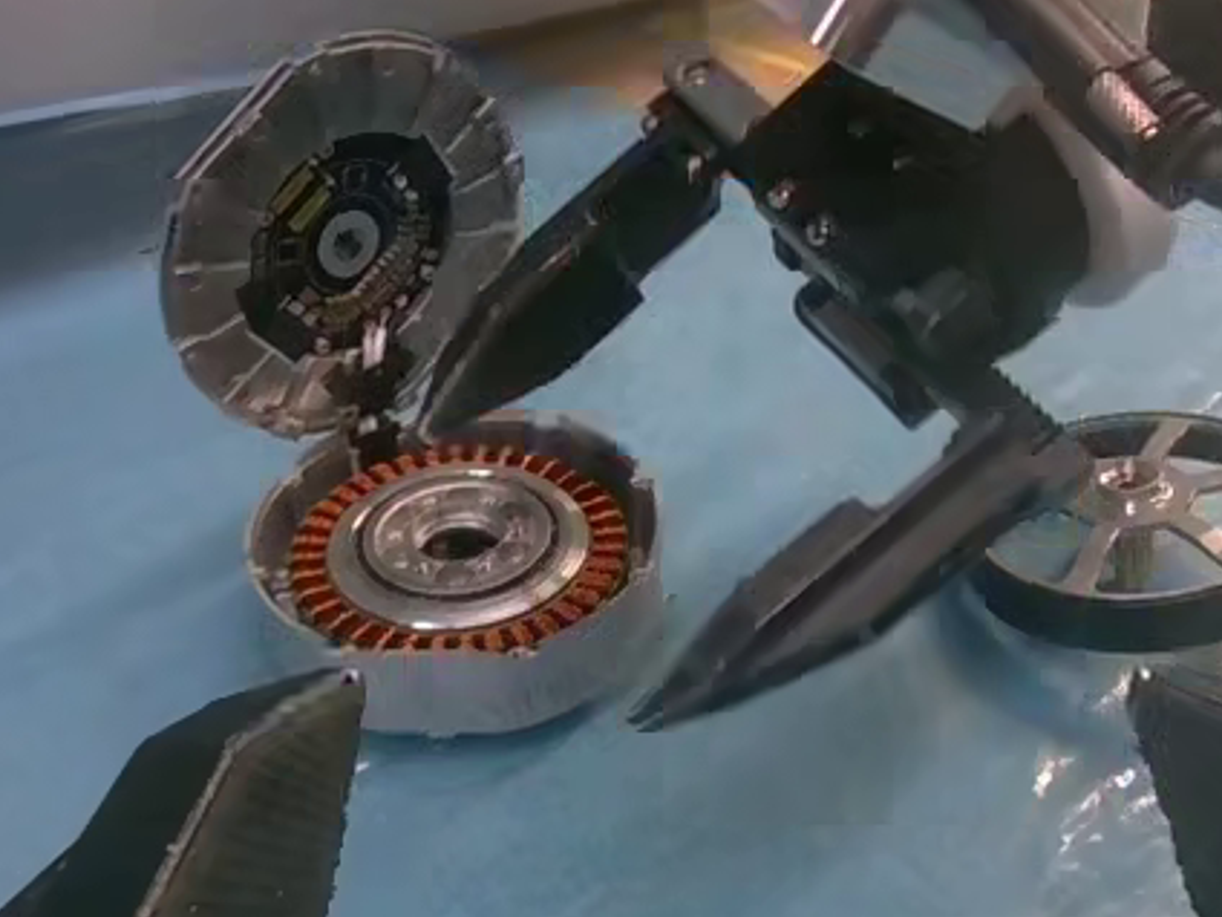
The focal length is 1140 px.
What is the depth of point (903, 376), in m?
0.195
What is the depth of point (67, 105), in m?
0.544
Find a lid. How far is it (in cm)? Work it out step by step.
Position in the image: (350, 197)
Opposite edges: (224, 407), (445, 52)
Size in the image = √((445 - 224)² + (407 - 52)²) = 418 px
Physical size ≈ 9.1 cm
Depth = focal length × physical size / size in the image = 1140 × 9.1 / 418 = 24.8 cm
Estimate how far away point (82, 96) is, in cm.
54.7
